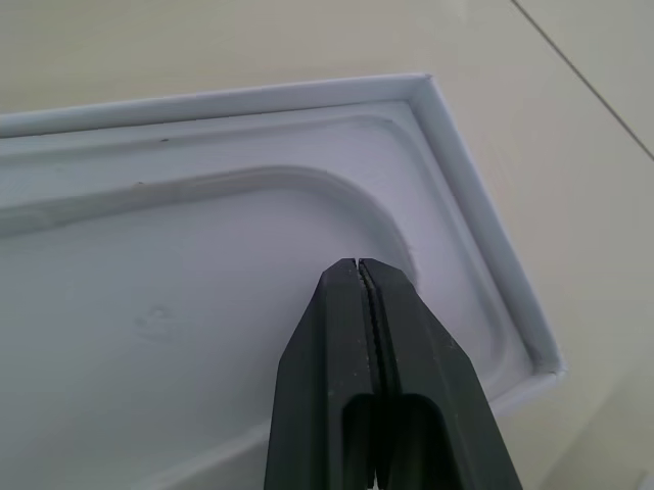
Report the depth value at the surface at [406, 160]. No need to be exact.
approx. 124 mm
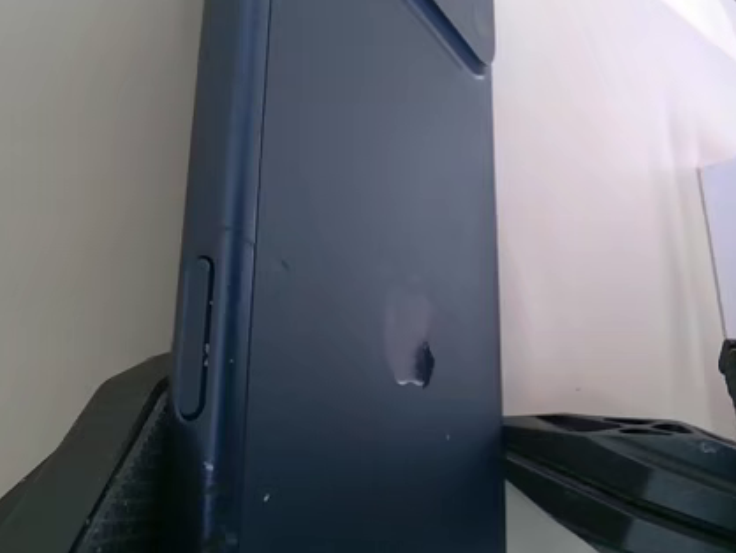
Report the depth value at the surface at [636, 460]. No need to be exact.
approx. 129 mm
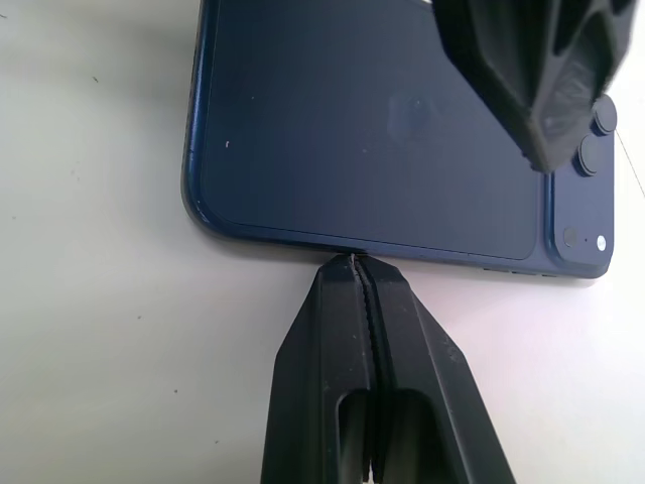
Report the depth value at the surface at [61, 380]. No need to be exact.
approx. 80 mm
